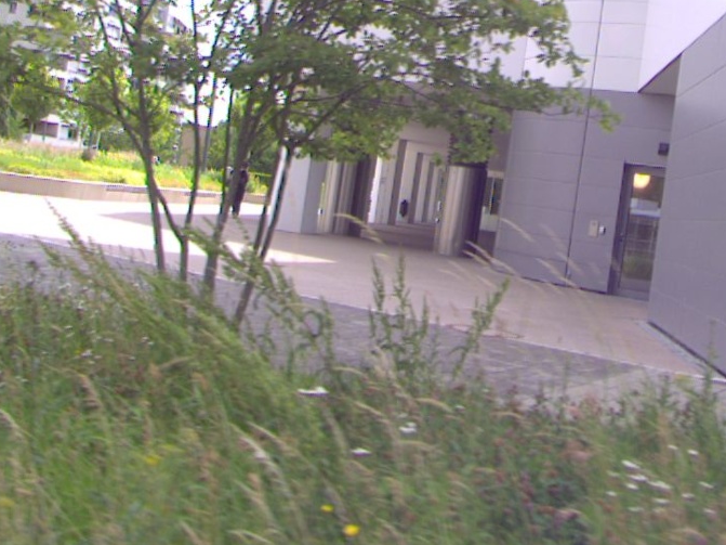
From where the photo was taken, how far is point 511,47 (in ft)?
15.8

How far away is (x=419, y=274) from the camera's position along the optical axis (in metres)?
18.6

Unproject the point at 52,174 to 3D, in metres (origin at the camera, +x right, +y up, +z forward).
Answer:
(-8.12, 2.54, 30.15)

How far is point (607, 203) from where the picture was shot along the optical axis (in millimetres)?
18855

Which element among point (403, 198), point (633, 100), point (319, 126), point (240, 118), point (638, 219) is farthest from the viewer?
point (403, 198)

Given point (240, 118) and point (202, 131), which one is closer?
point (240, 118)

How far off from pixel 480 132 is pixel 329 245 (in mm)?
16655

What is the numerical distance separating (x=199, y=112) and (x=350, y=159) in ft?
3.81

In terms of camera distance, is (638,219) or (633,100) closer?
(633,100)

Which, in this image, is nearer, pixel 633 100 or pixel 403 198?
pixel 633 100

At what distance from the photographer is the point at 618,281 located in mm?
18894

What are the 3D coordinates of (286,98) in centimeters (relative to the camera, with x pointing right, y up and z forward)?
(-41, 94, 606)

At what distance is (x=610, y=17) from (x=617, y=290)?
189 inches

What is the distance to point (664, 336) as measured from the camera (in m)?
12.4

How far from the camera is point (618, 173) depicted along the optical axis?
61.5 feet

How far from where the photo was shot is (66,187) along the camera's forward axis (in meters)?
29.6

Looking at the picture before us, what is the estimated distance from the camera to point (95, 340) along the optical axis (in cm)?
652

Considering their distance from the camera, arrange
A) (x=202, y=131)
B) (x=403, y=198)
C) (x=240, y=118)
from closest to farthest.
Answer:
(x=240, y=118) → (x=202, y=131) → (x=403, y=198)

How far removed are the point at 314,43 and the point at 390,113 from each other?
100cm

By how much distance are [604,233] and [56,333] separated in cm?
1400

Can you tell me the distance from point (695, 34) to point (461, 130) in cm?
813

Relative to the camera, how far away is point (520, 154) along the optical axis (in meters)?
20.5

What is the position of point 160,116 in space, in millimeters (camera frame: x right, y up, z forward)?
(-1173, 898, 6597)
